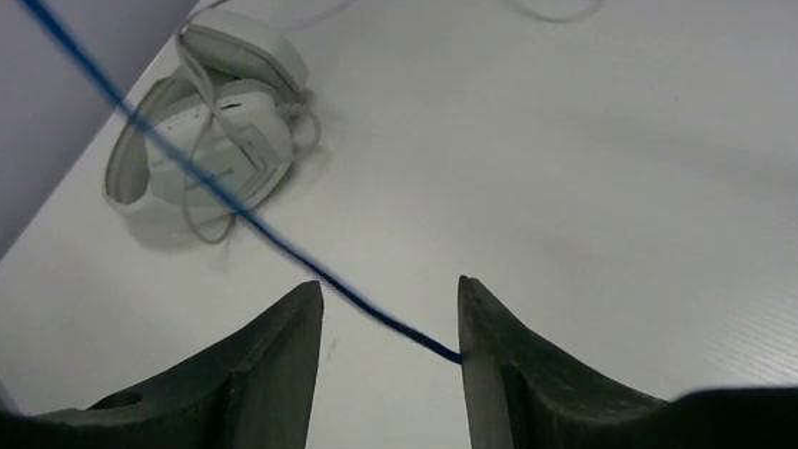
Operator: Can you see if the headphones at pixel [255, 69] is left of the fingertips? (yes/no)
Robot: yes
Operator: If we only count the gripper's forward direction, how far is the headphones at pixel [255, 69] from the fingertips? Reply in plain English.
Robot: Approx. 10.8 inches.
